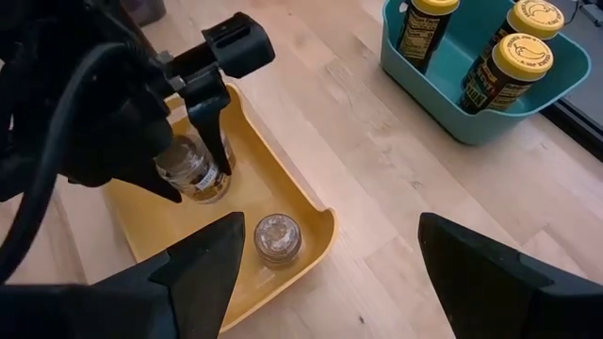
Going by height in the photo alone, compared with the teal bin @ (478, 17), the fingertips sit lower.
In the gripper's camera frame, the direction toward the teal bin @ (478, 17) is up.
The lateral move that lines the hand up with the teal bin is 21.4 cm right.
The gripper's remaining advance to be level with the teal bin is 34.0 cm.
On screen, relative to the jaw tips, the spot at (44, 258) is lower.
